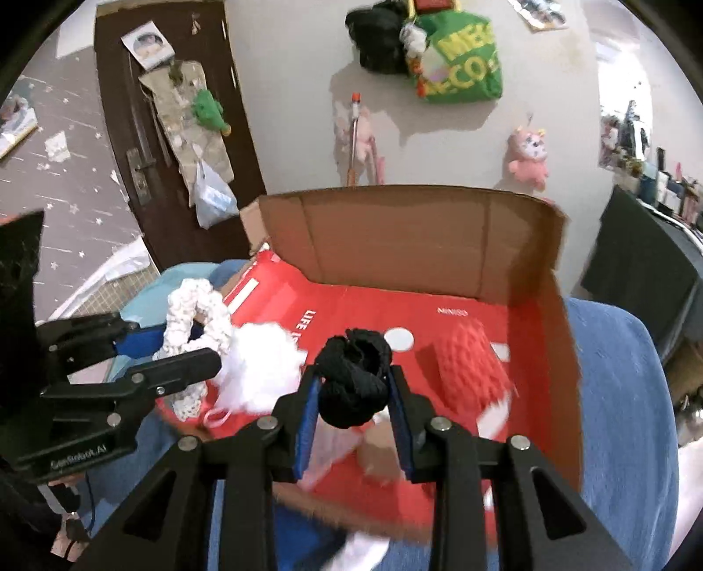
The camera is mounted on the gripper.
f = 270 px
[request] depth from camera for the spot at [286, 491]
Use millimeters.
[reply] 156
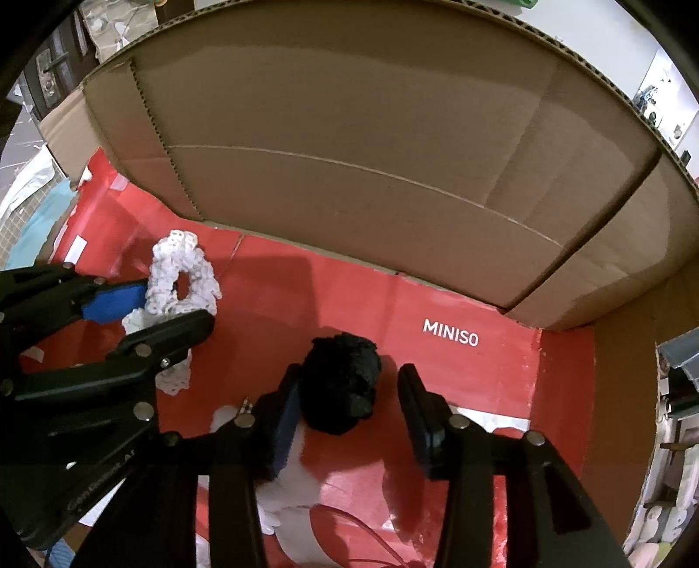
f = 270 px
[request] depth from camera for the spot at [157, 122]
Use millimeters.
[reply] 85
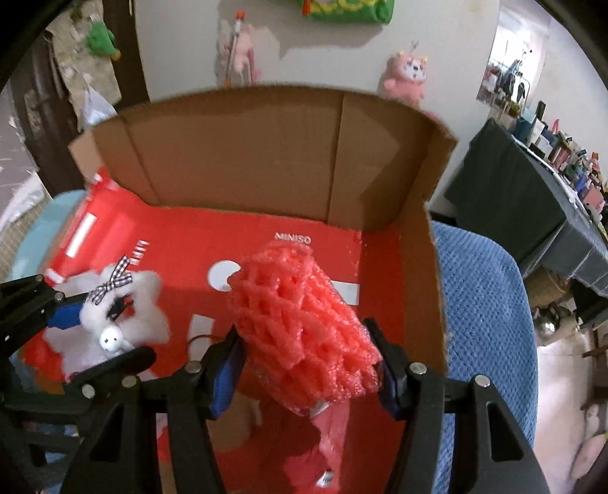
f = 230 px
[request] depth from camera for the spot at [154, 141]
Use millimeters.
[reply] 170
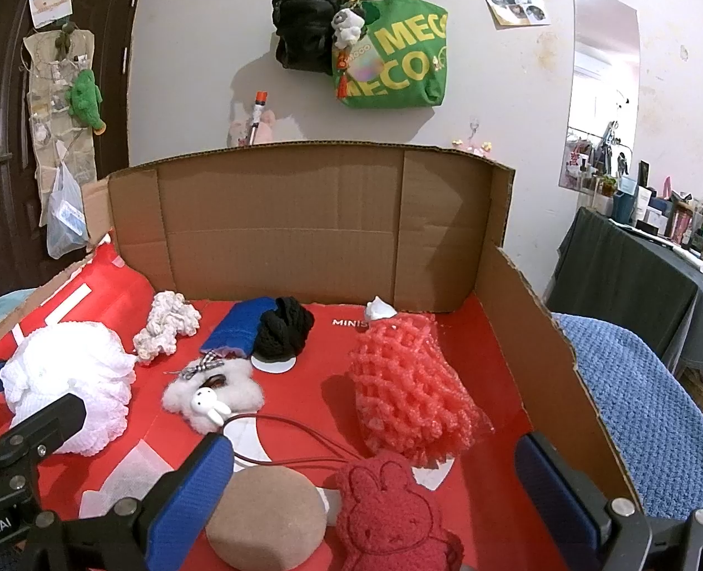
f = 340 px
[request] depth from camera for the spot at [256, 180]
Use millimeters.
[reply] 257
